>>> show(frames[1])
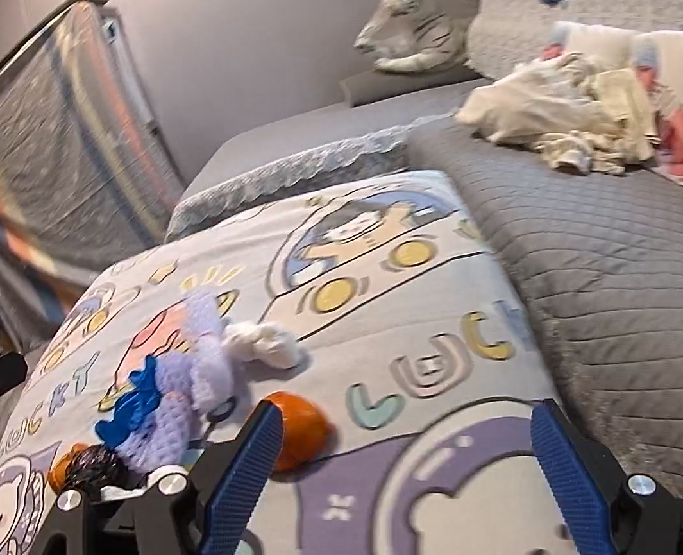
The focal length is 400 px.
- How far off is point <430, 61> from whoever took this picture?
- 1.81m
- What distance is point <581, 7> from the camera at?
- 0.96m
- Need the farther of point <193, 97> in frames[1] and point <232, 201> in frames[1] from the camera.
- point <193, 97> in frames[1]
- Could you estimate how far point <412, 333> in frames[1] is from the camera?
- 0.31m
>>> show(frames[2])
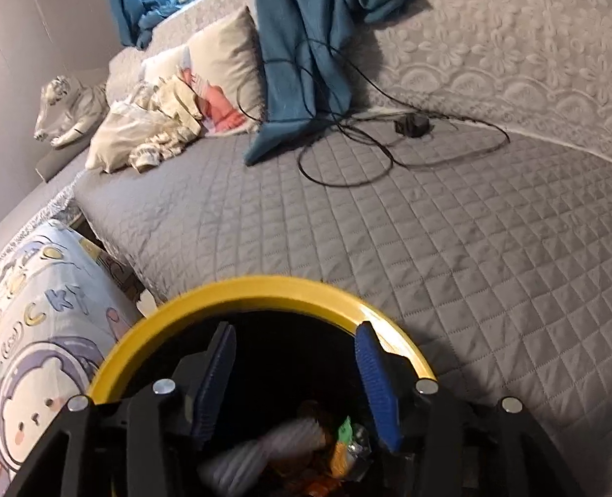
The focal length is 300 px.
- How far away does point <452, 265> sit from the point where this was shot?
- 0.33m
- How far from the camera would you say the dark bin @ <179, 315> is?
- 0.24m
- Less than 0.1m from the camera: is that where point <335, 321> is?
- no
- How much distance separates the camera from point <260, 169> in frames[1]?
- 1.41m
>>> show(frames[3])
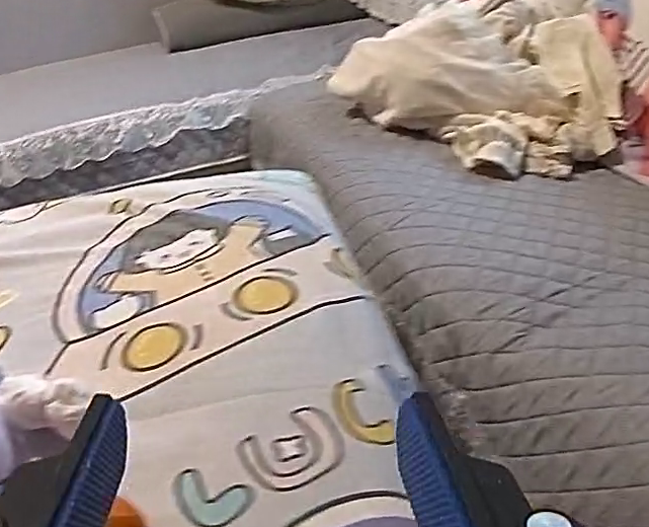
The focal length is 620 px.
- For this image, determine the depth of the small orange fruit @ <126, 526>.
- 0.27m
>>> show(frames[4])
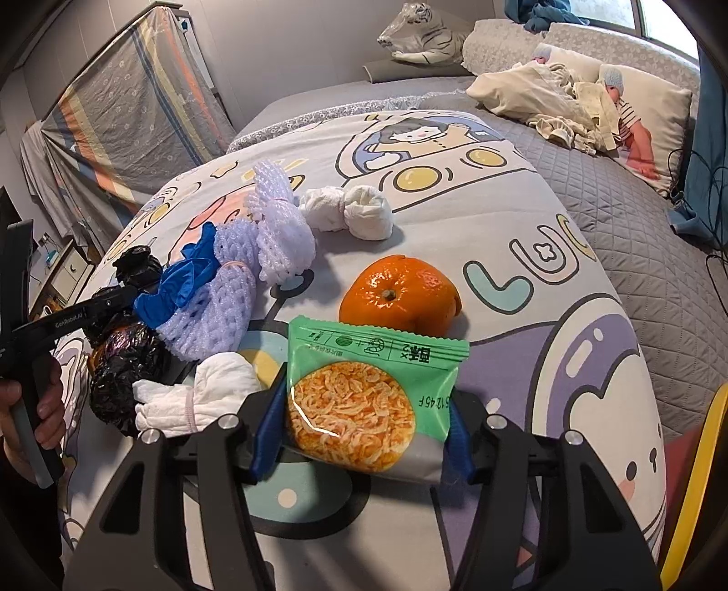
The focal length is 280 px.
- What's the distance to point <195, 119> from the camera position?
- 1.27m
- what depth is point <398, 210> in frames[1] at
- 0.49m
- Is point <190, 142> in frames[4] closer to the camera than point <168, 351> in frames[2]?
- no
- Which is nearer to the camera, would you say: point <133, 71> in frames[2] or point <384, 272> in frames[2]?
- point <384, 272> in frames[2]
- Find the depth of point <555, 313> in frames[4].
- 0.13m
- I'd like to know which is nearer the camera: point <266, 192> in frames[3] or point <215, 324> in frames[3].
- point <215, 324> in frames[3]
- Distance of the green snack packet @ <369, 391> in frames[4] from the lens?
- 0.10m
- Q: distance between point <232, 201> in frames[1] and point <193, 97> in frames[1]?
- 1.15m
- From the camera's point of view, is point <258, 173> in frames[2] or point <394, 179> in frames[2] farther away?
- point <258, 173> in frames[2]
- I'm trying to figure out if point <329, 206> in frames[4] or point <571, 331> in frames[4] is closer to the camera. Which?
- point <571, 331> in frames[4]
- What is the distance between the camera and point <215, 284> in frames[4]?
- 0.17m
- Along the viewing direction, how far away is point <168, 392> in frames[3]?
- 0.38m
